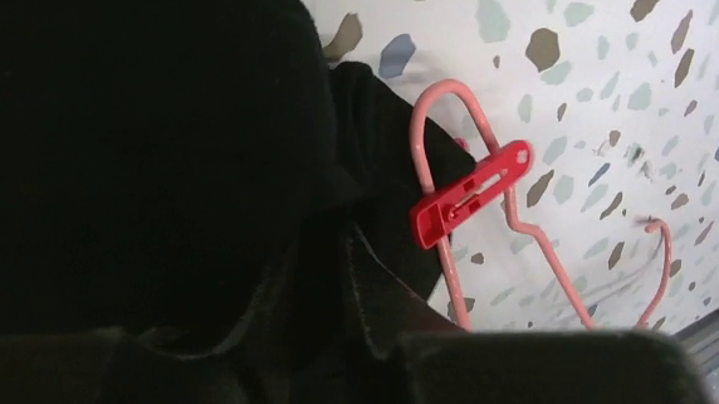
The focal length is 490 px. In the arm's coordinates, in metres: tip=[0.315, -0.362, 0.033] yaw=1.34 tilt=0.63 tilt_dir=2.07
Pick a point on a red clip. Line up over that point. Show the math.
Red clip: pixel (444, 209)
Spot straight below the gripper: (295, 200)
Offset right in the image ≈ 0.038 m
Offset up in the image ≈ 0.001 m
Image right, in the arm's axes = (cos(yaw), sin(yaw)) = (cos(1.34), sin(1.34)) = (0.229, 0.973)
Image up, in the arm's axes = (-sin(yaw), cos(yaw)) = (-0.973, 0.229)
Move = offset right × image right + offset up × image up = 0.038 × (0.229, 0.973) + 0.001 × (-0.973, 0.229) = (0.008, 0.037) m
New position = tip + move = (0.315, -0.362) + (0.008, 0.037) = (0.323, -0.325) m
Length of the move = √(0.008² + 0.037²) = 0.038 m
Lined up to begin with (within 0.02 m)? 0.038 ≥ 0.02, so no
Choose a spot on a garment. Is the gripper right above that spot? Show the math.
Garment: pixel (153, 134)
Spot straight below the gripper: (295, 200)
Offset right in the image ≈ -0.041 m
Offset up in the image ≈ 0.035 m
Image right, in the arm's axes = (cos(yaw), sin(yaw)) = (cos(1.34), sin(1.34)) = (0.229, 0.973)
Image up, in the arm's axes = (-sin(yaw), cos(yaw)) = (-0.973, 0.229)
Move = offset right × image right + offset up × image up = -0.041 × (0.229, 0.973) + 0.035 × (-0.973, 0.229) = (-0.043, -0.032) m
New position = tip + move = (0.315, -0.362) + (-0.043, -0.032) = (0.272, -0.394) m
Length of the move = √((-0.043)² + (-0.032)²) = 0.054 m
Lined up (within 0.02 m)? 0.054 ≥ 0.02, so no
